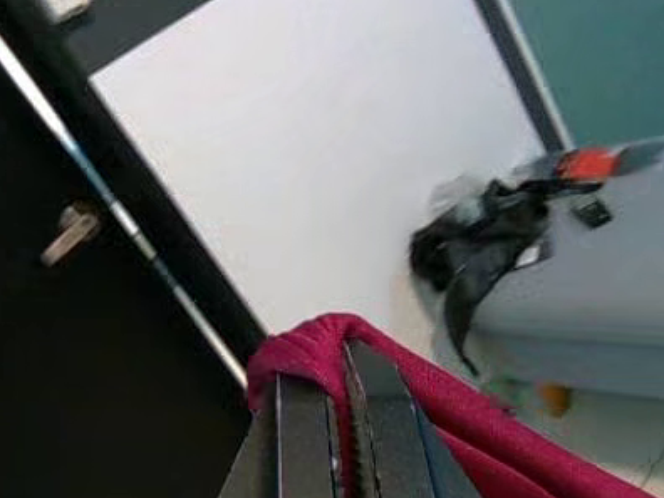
<question>What's the range from the camera to point column 513, row 217?
A: 438 millimeters B: 264 millimeters C: 1207 millimeters D: 727 millimeters</question>
<answer>C</answer>
<question>Straight-line distance, point column 513, row 217 to point column 49, row 131?
A: 1171 millimeters B: 805 millimeters C: 554 millimeters D: 381 millimeters</question>
<answer>B</answer>
<question>what is distance between point column 480, row 300 and point column 104, row 44
A: 723 millimeters B: 1302 millimeters C: 223 millimeters D: 402 millimeters</question>
<answer>A</answer>
